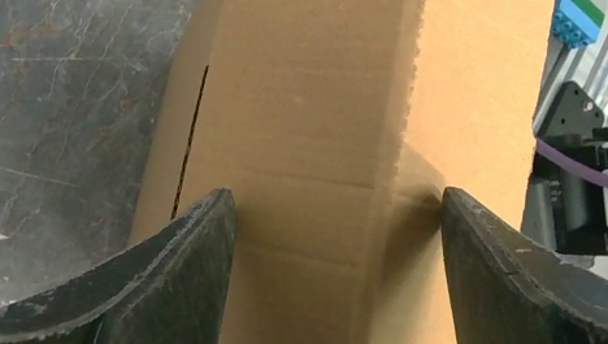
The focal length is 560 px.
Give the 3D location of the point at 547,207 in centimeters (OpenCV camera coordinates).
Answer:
(14.1, 2.0, 31.7)

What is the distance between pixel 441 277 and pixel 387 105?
4.9 centimetres

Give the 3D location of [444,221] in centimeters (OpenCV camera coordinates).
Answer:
(3.5, 1.2, 13.8)

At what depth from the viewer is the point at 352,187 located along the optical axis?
0.141 metres

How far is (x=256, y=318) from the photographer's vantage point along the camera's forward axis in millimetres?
153

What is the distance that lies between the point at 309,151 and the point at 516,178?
6.4cm

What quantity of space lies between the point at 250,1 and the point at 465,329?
0.350 ft

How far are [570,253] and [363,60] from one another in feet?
0.822

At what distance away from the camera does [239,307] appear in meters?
0.156

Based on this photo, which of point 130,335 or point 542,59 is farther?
point 542,59

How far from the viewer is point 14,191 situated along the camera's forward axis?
38.1 centimetres

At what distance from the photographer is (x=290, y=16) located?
155 mm

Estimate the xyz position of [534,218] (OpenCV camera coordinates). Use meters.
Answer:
(0.131, 0.027, 0.314)

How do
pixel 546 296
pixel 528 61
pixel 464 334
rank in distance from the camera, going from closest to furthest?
1. pixel 546 296
2. pixel 464 334
3. pixel 528 61

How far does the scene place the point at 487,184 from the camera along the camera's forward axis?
15.7 centimetres

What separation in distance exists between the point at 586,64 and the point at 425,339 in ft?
1.858

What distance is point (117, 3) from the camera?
405 millimetres

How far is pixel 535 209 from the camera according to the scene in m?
0.313

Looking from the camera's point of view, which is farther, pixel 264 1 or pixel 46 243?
pixel 46 243

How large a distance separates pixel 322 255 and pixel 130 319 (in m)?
0.070

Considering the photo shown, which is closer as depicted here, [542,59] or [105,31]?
[542,59]

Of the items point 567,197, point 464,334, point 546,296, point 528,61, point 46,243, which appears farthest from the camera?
point 46,243

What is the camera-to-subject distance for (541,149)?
334 mm
